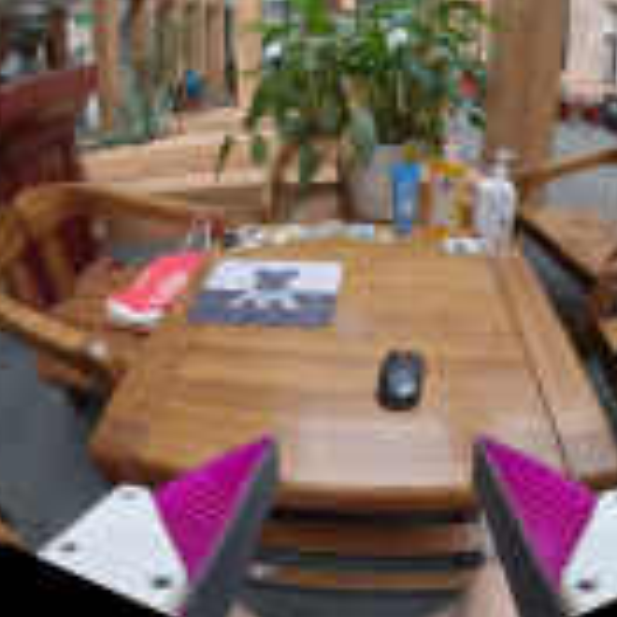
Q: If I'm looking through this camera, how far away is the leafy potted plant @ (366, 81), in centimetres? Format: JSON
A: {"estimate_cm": 111.9}
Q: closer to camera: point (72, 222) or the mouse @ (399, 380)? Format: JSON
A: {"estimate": "mouse @ (399, 380)"}
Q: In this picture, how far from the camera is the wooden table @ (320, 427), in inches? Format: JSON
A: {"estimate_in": 19.1}
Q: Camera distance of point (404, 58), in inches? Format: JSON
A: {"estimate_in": 39.8}
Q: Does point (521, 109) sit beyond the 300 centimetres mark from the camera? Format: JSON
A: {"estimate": false}
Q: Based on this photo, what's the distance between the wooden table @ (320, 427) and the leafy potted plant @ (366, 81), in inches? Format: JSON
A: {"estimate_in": 42.0}
